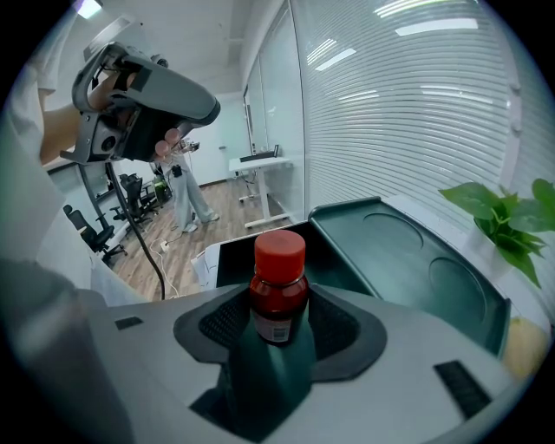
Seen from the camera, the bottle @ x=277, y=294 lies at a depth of 0.09 metres.
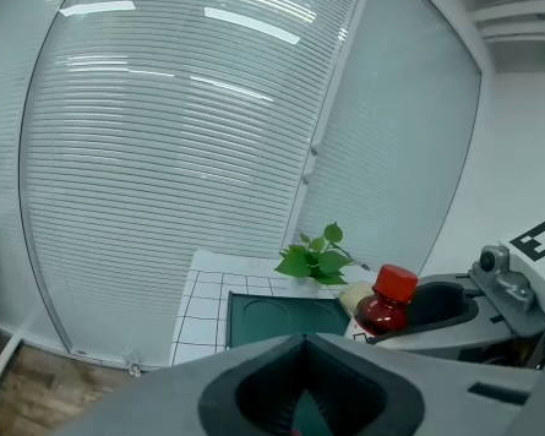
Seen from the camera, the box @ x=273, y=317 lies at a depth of 0.30 metres.
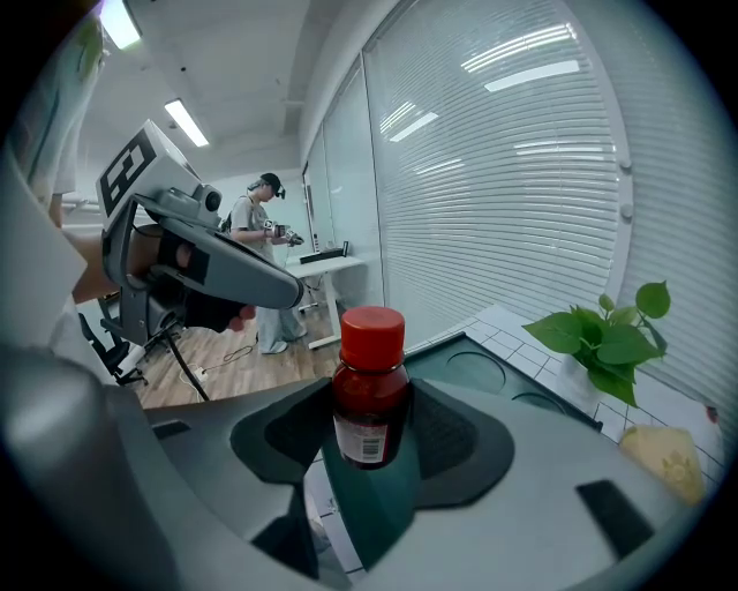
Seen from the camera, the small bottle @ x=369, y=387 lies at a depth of 0.08 metres.
